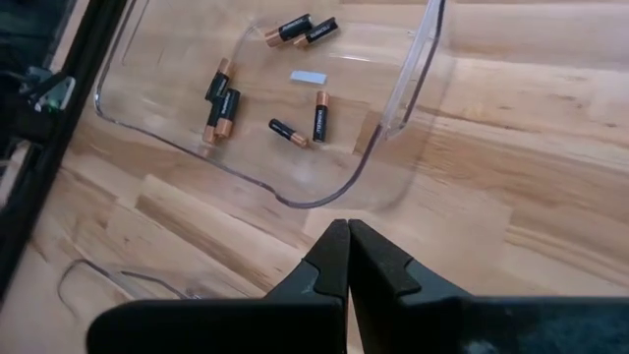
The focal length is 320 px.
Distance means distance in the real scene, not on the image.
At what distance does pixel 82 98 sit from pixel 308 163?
1.417 feet

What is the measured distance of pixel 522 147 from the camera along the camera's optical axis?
20.4 centimetres

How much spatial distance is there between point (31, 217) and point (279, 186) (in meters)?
0.445

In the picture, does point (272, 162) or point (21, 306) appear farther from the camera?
point (21, 306)

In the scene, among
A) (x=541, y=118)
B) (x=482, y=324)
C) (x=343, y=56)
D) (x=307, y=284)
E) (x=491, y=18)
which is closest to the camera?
(x=482, y=324)

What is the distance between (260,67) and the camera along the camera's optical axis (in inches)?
12.96

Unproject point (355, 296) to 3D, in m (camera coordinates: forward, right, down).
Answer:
(0.090, 0.010, 0.033)

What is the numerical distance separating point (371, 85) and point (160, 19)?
352 millimetres

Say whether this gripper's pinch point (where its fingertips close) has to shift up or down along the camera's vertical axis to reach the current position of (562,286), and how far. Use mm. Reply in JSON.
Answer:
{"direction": "down", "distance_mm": 43}

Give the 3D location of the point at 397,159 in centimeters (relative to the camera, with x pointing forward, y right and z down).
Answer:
(24.1, 5.8, -1.5)

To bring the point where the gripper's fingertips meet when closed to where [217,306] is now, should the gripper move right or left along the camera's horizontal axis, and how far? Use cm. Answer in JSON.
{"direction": "left", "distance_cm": 2.2}

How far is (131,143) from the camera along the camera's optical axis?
41.0 cm

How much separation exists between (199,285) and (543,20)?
352mm

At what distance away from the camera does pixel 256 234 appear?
0.287m

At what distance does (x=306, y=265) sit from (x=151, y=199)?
35.3 cm

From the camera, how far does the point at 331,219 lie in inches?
10.06

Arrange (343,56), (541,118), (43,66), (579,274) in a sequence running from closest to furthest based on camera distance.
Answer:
1. (579,274)
2. (541,118)
3. (343,56)
4. (43,66)

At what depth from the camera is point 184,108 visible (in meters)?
0.374

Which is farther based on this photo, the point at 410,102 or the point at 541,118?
the point at 410,102

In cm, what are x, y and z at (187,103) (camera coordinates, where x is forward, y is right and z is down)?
(37.4, -15.7, -8.9)

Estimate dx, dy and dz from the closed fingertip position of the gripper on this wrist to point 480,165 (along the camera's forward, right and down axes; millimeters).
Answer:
(104, 96, -28)

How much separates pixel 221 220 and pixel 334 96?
0.159 metres

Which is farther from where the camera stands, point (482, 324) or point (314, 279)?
point (314, 279)

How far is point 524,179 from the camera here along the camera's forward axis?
0.200m

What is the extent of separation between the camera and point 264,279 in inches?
10.73

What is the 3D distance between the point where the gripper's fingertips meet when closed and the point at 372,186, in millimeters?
140

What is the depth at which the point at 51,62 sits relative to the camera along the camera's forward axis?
1.897 ft
